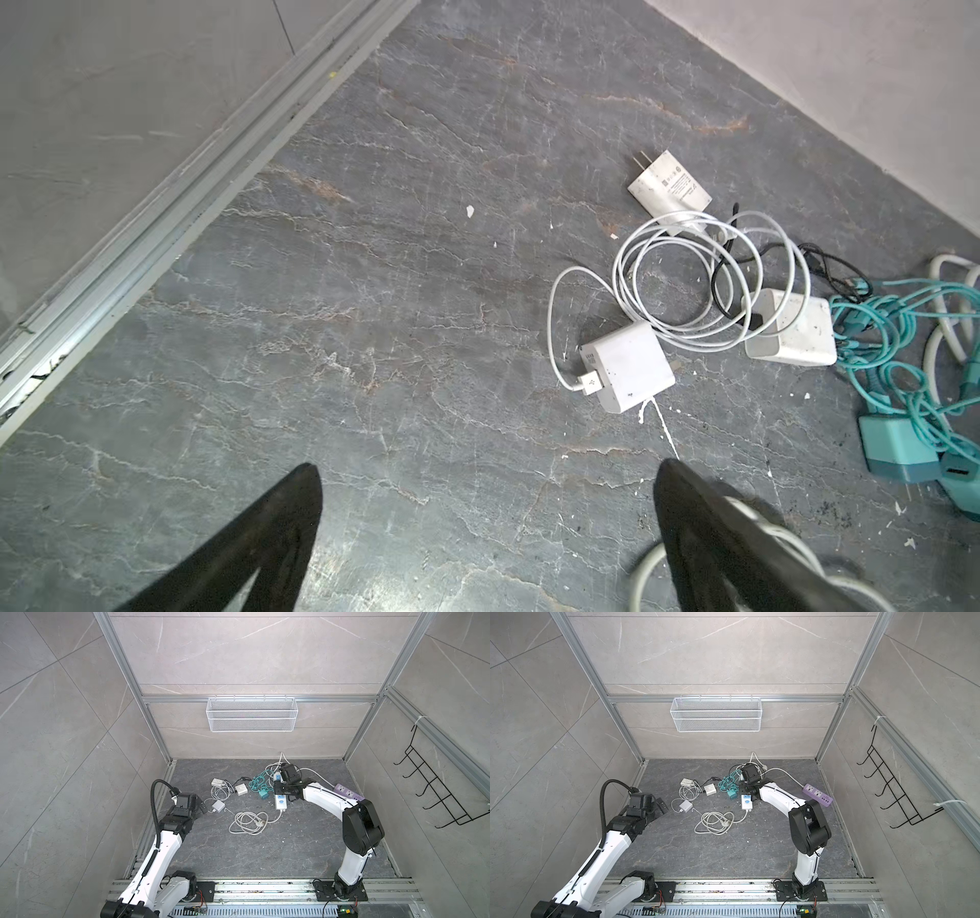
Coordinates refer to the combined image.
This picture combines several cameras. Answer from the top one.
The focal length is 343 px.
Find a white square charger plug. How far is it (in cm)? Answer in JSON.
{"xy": [625, 365], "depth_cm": 24.8}
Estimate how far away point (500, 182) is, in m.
0.299
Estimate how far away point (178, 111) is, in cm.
27.5
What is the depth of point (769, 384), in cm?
29.9
